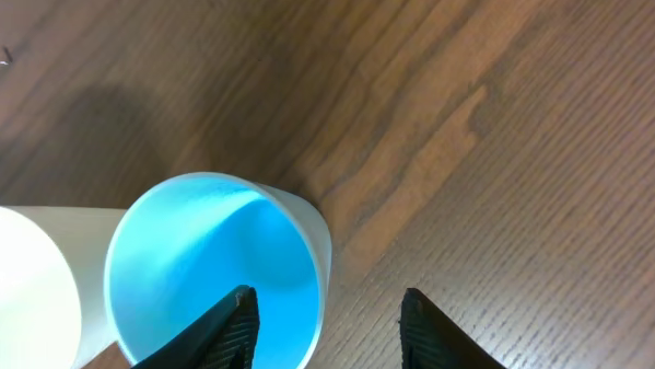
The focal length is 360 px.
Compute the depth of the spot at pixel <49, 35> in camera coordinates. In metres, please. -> 0.219 metres.
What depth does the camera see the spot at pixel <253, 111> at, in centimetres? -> 19.7 centimetres.
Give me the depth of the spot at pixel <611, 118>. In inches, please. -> 6.6 inches.
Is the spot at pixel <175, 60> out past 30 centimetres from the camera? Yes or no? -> No.
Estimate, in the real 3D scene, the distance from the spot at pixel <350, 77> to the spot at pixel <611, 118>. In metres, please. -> 0.127 metres.
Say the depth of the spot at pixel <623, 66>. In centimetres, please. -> 16.6 centimetres.
